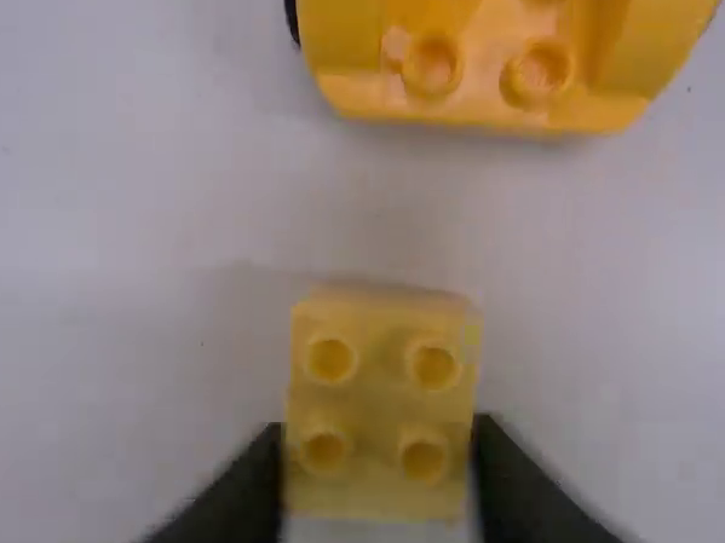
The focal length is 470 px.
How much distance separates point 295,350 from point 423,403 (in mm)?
23

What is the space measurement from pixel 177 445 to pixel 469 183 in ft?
0.269

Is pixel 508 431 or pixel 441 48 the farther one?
pixel 508 431

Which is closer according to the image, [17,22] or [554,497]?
[554,497]

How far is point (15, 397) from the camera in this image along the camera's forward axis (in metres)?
0.102

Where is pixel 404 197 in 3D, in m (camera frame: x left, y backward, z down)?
(-0.008, -0.091, -0.014)

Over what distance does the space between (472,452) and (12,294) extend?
97 mm

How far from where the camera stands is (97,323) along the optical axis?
0.099 metres

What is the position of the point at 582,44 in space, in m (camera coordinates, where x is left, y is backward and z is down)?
(-0.033, -0.069, -0.034)

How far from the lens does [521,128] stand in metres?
0.076

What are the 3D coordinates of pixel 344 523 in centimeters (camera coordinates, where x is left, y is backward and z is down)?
(0.4, -10.3, 5.5)

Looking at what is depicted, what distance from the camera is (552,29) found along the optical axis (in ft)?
0.225

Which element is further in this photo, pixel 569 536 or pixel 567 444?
pixel 567 444

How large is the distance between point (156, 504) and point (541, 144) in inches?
4.36

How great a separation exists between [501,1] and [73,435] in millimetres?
117

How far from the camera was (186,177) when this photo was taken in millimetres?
93

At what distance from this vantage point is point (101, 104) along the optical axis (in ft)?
0.301

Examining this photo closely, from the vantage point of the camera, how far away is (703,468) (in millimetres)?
96

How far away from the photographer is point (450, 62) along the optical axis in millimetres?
71

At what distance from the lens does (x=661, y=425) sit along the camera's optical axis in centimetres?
9.5

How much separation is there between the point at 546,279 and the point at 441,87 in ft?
0.143
